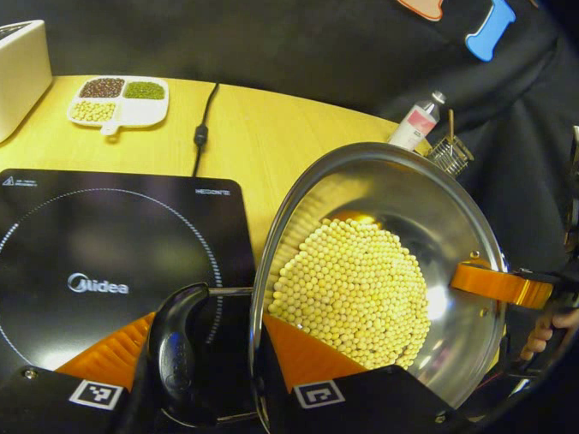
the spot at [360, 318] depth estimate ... 0.209 meters
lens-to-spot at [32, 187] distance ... 0.170 meters
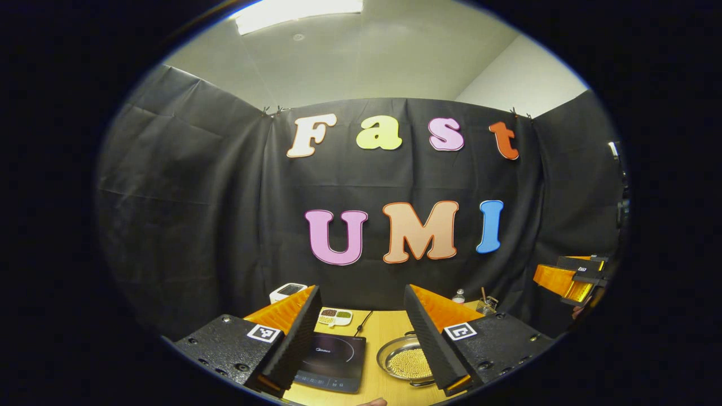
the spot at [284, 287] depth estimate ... 0.727 meters
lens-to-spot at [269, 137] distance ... 1.006 meters
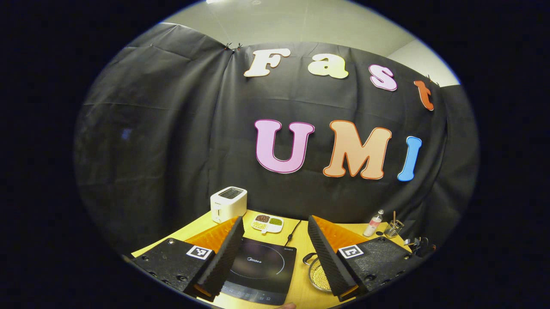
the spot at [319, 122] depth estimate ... 0.622 meters
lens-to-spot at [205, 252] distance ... 0.061 meters
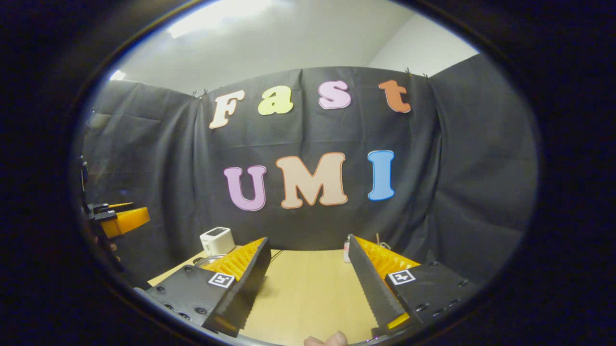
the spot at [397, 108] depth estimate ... 0.778 meters
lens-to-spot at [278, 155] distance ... 0.844 meters
